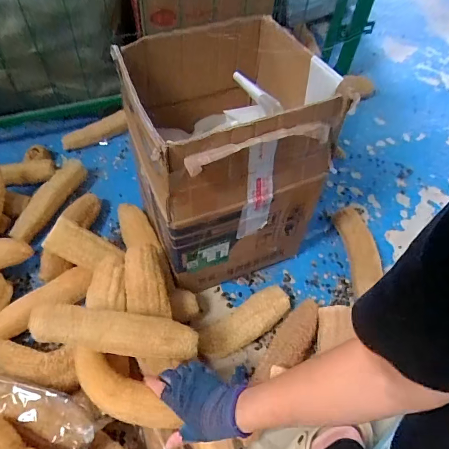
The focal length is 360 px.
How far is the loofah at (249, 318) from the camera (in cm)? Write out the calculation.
Endpoints: (200, 353), (288, 295)
Real span ≈ 21.4 cm
Span in pixels = √((288 - 200)² + (353 - 295)²) = 105 px
Depth = focal length × real span / span in pixels = 360 × 21.4 / 105 = 73.4 cm
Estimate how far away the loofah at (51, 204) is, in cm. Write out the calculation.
Endpoints: (80, 161), (15, 239)
Real span ≈ 26.2 cm
Span in pixels = √((80 - 15)² + (239 - 161)²) = 102 px
Depth = focal length × real span / span in pixels = 360 × 26.2 / 102 = 92.5 cm
